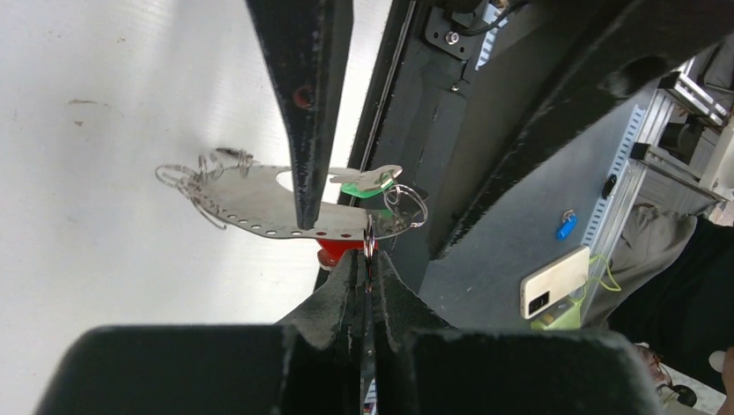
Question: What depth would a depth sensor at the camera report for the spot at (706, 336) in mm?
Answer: 836 mm

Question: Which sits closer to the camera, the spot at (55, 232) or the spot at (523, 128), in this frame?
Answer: The spot at (523, 128)

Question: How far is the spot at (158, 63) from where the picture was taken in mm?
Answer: 308 mm

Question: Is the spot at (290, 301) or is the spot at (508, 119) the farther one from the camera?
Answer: The spot at (290, 301)

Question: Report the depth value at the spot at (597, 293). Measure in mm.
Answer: 764 mm

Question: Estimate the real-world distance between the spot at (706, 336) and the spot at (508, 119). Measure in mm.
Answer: 1093 mm

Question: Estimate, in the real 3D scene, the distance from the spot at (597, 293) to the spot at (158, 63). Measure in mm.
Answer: 836 mm

